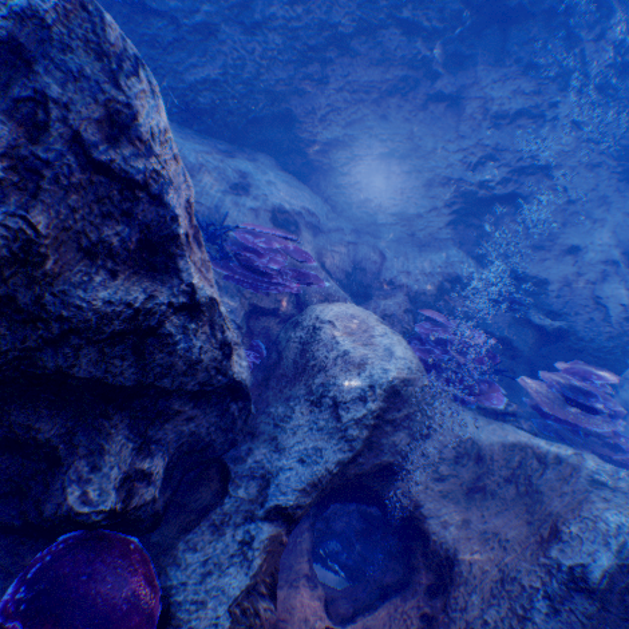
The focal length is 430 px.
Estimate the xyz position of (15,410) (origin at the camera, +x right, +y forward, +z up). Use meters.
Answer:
(-1.77, 2.58, -0.57)

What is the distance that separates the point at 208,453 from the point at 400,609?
231 centimetres

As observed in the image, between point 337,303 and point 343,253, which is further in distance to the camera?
point 343,253

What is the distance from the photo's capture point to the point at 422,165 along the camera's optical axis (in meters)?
7.10

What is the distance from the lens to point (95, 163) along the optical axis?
2.59 meters

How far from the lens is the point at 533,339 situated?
7.01 metres

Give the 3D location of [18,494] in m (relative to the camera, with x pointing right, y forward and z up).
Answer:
(-1.97, 2.88, -1.21)

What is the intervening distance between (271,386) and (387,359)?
1246 millimetres

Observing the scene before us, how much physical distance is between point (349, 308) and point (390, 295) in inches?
68.8

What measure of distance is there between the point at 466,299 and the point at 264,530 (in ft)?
17.4

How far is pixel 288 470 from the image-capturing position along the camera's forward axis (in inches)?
133

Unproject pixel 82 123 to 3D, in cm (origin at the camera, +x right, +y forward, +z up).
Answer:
(-134, 254, 110)

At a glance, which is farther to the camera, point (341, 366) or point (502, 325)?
point (502, 325)

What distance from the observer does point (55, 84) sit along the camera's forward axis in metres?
2.47

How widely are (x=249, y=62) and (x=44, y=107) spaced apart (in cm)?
487

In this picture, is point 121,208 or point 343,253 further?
point 343,253

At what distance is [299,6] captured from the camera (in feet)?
20.6

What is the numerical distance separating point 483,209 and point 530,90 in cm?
194

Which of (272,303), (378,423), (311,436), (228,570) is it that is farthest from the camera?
(272,303)

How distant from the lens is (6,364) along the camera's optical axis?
2272 mm

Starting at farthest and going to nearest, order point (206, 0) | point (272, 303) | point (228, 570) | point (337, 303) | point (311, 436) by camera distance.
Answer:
point (206, 0) → point (272, 303) → point (337, 303) → point (311, 436) → point (228, 570)

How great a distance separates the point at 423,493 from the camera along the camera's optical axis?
4.22 m

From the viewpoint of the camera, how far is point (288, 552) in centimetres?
464
